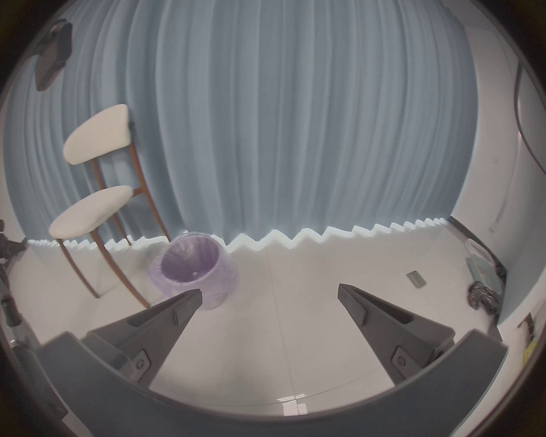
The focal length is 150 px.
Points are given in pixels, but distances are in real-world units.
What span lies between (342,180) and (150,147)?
0.924 meters

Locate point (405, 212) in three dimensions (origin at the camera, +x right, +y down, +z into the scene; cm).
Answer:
(99.7, -5.1, 86.9)

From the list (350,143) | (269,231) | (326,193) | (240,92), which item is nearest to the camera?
(240,92)

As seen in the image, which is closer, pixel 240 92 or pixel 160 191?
pixel 240 92

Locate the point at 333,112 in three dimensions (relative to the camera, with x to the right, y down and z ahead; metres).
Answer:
(0.257, -0.445, 0.505)

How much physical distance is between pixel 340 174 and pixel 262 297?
0.668 meters

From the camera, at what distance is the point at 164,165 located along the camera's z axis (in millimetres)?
596

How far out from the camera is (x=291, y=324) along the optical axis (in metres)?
0.494

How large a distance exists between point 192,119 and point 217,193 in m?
0.344

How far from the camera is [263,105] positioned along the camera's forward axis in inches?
18.81

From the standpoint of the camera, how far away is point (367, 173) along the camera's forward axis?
0.676 meters

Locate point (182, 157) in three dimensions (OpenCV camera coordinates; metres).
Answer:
(-0.391, -0.271, 0.558)

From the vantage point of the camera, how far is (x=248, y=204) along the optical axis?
0.718 m

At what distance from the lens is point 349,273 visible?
694 mm

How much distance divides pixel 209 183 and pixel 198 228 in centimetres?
30.3

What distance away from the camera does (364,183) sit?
27.93 inches

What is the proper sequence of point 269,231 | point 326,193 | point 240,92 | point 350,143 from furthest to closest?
point 269,231 > point 326,193 > point 350,143 > point 240,92

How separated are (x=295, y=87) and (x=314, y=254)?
80.9 centimetres

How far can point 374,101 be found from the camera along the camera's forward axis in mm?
463

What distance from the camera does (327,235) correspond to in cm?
95.0

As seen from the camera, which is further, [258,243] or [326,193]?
[258,243]

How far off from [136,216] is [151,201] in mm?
231
